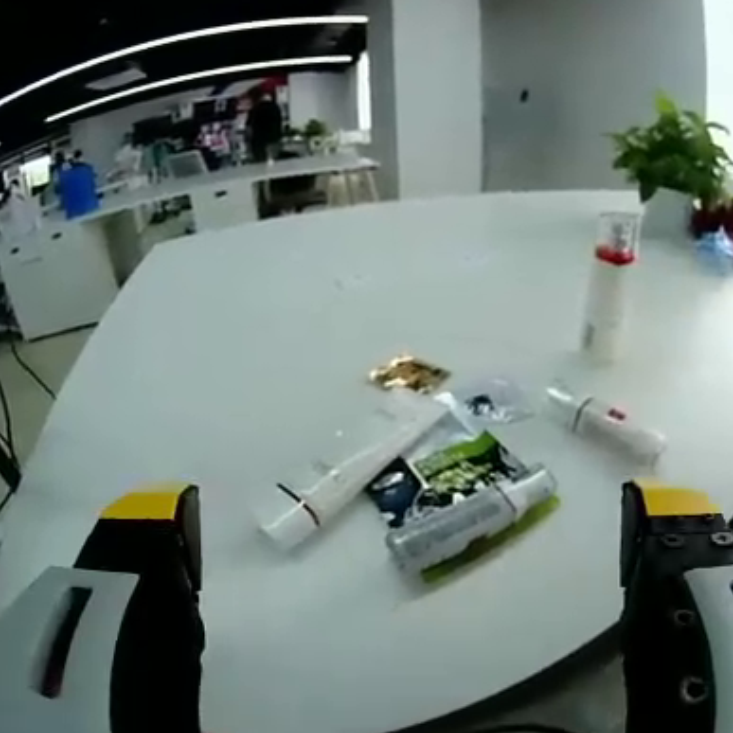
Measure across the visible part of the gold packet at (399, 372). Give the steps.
Real span ≈ 8.2 cm
Edges: (372, 369), (447, 378)
Span in the image = √((447 - 372)² + (378 - 369)²) = 76 px
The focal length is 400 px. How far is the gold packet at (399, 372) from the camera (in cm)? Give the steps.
Depth = focal length × real span / span in the image = 400 × 8.2 / 76 = 43.2 cm
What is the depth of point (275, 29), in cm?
430.7
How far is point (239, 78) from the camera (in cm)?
456.8
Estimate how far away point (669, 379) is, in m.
0.378
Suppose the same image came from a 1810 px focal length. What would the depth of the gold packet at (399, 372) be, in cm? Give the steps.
Depth = focal length × real span / span in the image = 1810 × 8.2 / 76 = 195.3 cm
